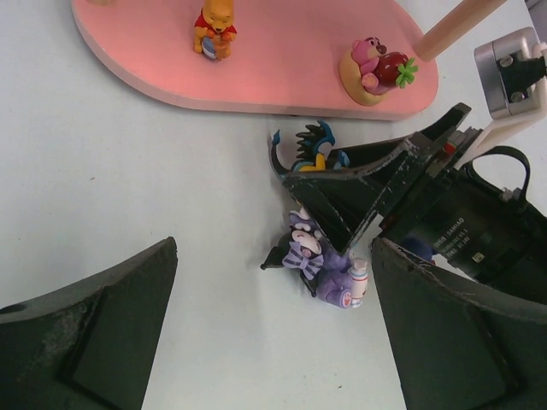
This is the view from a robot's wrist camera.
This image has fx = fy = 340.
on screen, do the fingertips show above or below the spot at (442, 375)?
above
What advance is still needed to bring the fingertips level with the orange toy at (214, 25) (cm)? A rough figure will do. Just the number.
18
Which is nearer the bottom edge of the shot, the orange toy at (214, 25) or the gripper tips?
the gripper tips
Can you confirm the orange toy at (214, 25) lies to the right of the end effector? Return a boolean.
false
